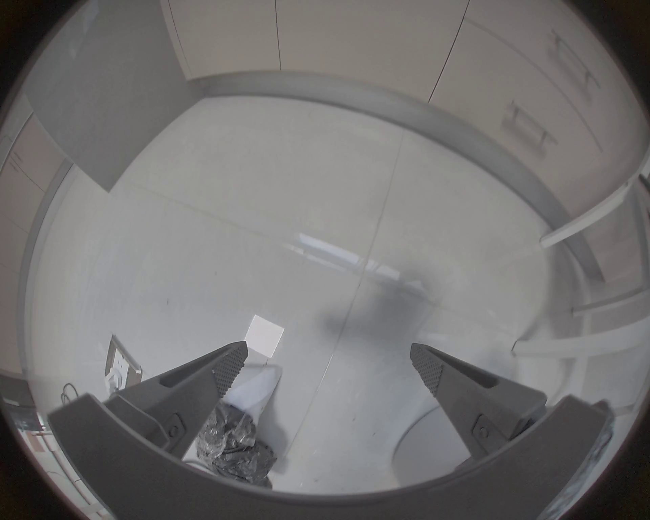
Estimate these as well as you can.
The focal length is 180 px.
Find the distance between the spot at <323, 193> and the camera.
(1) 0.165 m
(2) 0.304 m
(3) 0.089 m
2
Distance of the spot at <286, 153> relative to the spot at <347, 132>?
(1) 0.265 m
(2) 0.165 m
2
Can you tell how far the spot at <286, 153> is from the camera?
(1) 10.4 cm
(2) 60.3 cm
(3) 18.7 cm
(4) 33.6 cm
4
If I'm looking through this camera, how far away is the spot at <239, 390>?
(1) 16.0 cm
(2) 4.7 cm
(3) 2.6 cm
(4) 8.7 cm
1
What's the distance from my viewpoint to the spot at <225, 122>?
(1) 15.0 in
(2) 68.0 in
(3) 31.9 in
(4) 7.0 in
1
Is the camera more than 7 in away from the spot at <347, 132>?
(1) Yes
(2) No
1
